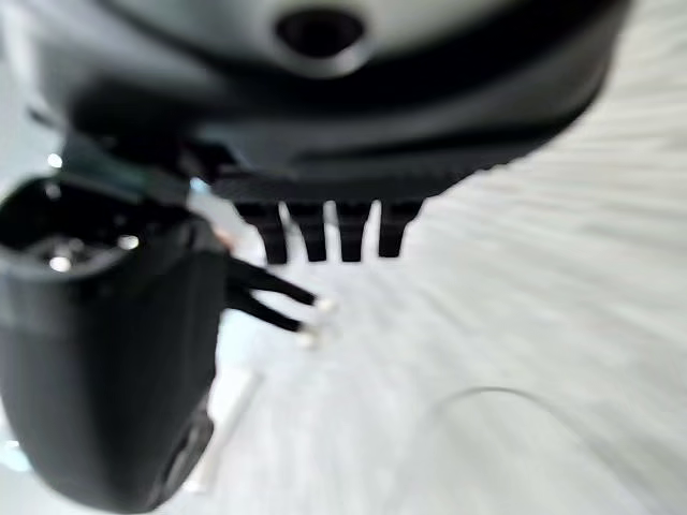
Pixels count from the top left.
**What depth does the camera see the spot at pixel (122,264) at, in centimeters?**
Close to 5.5 centimeters.

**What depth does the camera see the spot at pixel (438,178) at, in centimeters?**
Close to 7.1 centimeters.

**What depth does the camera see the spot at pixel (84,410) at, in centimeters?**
Close to 6.0 centimeters.

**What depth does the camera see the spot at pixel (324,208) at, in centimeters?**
Close to 12.2 centimeters.

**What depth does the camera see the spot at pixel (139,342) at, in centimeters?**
Close to 6.1 centimeters.

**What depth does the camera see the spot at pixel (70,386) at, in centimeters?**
Close to 5.6 centimeters.

